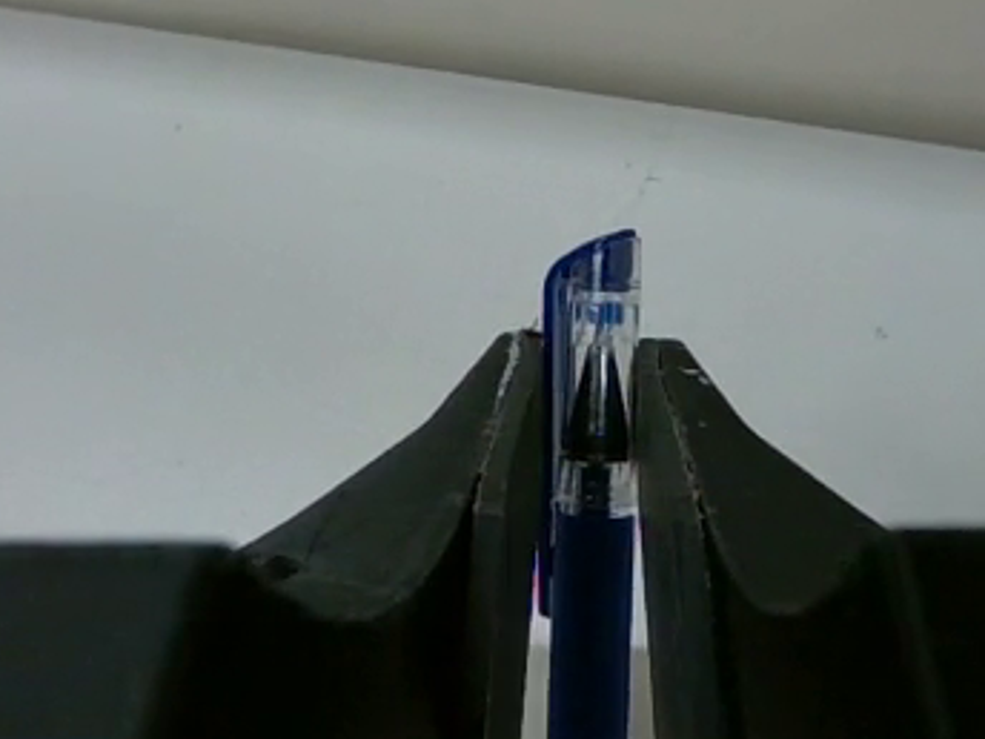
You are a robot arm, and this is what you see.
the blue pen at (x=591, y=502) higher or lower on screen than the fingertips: lower
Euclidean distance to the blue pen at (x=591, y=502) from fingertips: 0.7 inches
